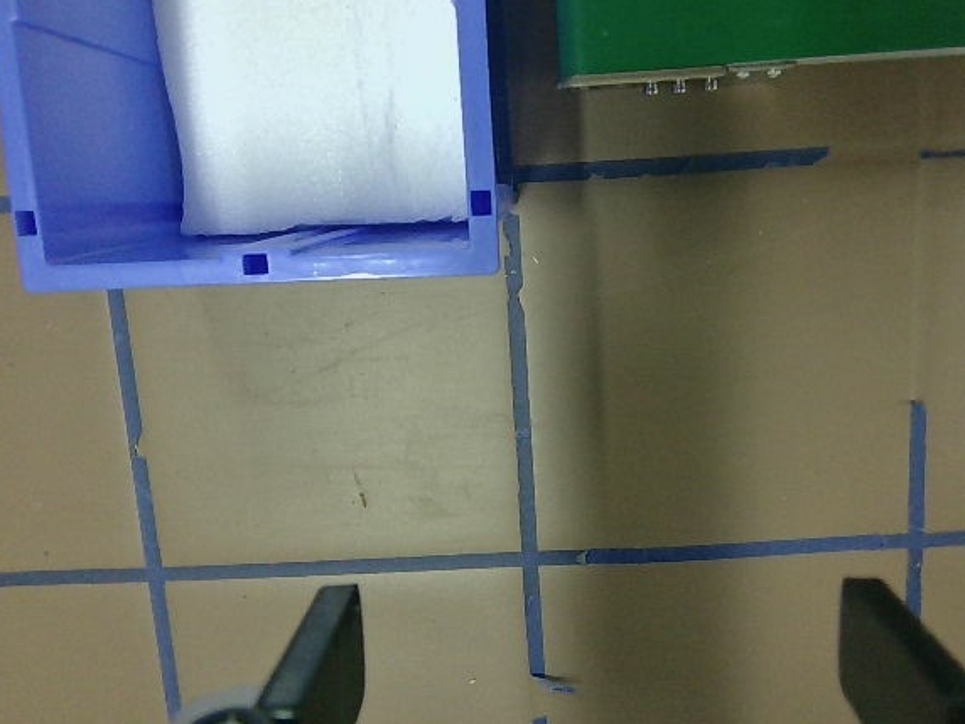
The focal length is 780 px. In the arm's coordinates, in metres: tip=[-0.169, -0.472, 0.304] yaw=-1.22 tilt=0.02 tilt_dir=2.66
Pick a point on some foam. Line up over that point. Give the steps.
Foam: pixel (311, 41)
Spot straight below the gripper: (565, 351)
Offset right in the image ≈ -0.132 m
Offset up in the image ≈ 0.176 m
Image right, in the arm's axes = (cos(yaw), sin(yaw)) = (cos(-1.22), sin(-1.22)) = (0.344, -0.939)
Image up, in the arm's axes = (-sin(yaw), cos(yaw)) = (0.939, 0.344)
Move = offset right × image right + offset up × image up = -0.132 × (0.344, -0.939) + 0.176 × (0.939, 0.344) = (0.120, 0.184) m
Goal = tip + move = (-0.169, -0.472) + (0.120, 0.184) = (-0.049, -0.288) m
Length of the move = √(0.120² + 0.184²) = 0.220 m
Lined up before moving (within 0.02 m)? 0.220 ≥ 0.02, so no
